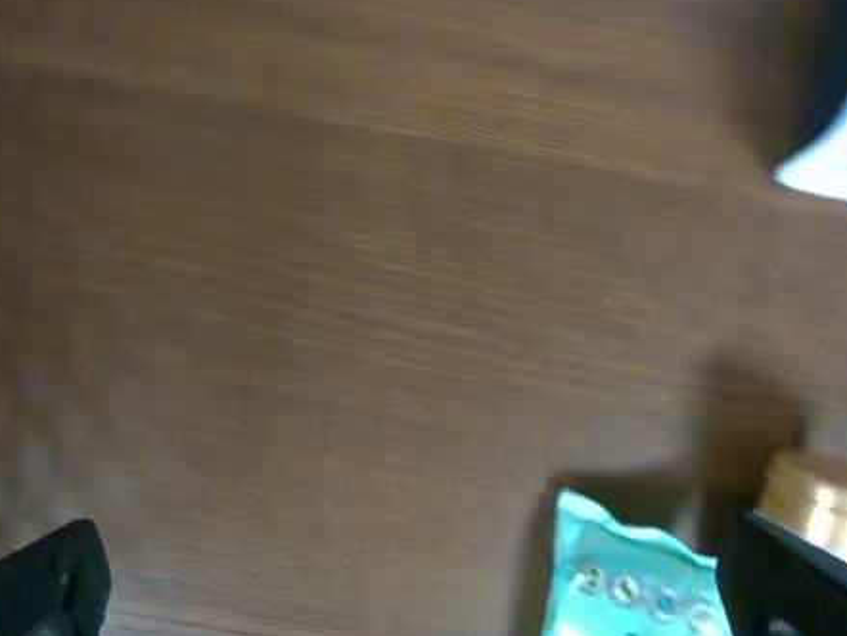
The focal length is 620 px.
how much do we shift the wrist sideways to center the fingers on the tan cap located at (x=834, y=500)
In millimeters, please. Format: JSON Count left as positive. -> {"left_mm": -164}
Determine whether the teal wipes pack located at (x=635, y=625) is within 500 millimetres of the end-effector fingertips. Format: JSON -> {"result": true}
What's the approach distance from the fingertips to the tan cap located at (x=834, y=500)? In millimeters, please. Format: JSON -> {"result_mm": 118}
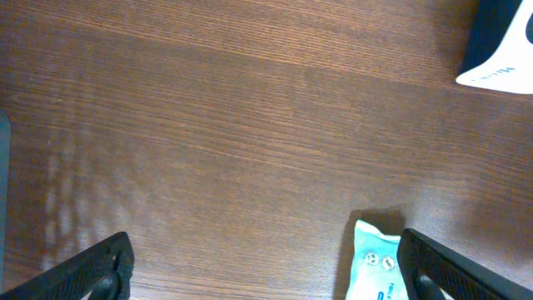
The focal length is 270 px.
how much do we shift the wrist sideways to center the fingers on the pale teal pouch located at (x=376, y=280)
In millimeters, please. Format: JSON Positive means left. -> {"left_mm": -110}
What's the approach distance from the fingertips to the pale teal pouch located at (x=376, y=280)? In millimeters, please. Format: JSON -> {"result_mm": 113}
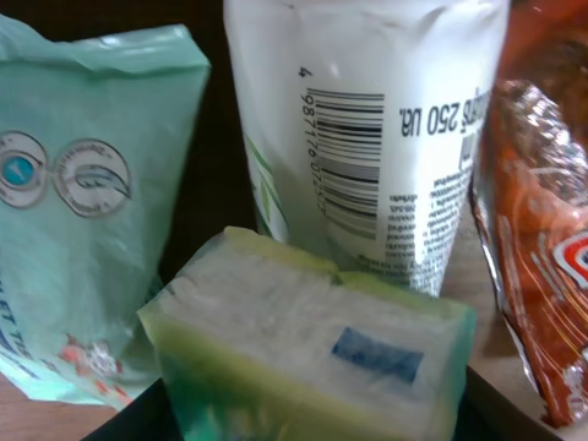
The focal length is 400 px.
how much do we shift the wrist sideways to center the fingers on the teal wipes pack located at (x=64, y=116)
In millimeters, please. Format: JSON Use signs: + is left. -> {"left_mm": 48}
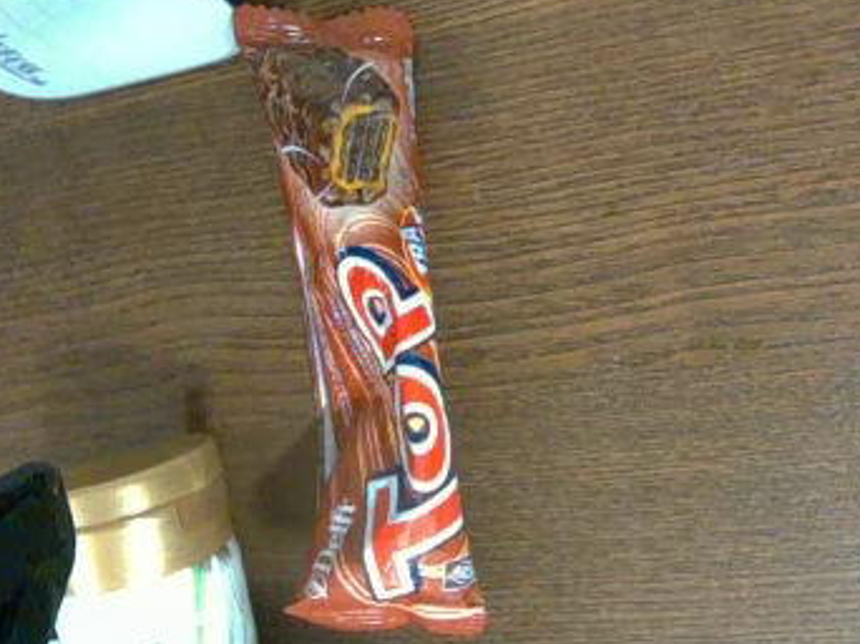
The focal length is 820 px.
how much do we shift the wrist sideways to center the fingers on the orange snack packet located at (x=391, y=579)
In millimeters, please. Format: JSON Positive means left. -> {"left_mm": 19}
